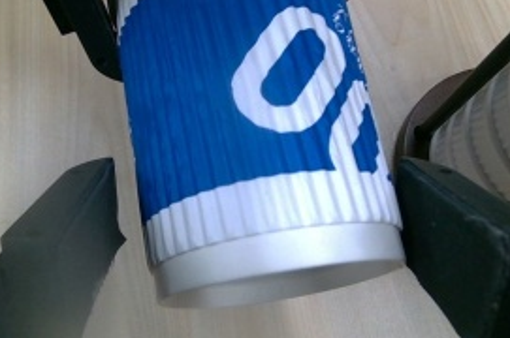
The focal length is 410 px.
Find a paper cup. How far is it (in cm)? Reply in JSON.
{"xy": [270, 209], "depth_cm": 7.5}
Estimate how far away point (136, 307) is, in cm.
18.6
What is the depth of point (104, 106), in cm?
22.0
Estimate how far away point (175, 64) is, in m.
0.087
